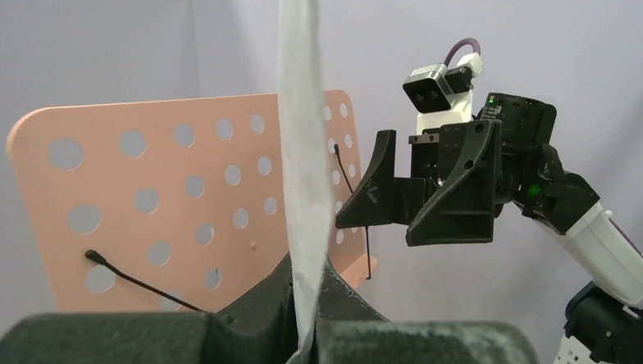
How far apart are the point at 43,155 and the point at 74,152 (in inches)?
0.64

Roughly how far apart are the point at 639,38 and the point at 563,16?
4.96 inches

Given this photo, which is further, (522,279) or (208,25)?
(208,25)

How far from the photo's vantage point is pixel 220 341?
39 mm

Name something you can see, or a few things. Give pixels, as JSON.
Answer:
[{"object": "page", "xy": [302, 153]}]

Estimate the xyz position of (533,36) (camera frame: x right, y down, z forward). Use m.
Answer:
(0.393, -0.270, 0.647)

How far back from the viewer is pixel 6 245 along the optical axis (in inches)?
20.86

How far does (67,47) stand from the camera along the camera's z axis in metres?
0.609

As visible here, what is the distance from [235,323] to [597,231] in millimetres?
461

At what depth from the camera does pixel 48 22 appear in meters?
0.584

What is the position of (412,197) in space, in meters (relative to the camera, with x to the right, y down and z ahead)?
(0.094, 0.016, 0.360)

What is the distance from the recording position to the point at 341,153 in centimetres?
48.5

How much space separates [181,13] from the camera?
808mm

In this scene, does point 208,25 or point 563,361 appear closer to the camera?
point 563,361

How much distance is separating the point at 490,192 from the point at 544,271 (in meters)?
0.603

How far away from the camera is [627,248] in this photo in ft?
1.321

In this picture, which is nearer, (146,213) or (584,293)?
(146,213)

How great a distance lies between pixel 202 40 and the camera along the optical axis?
0.858 m
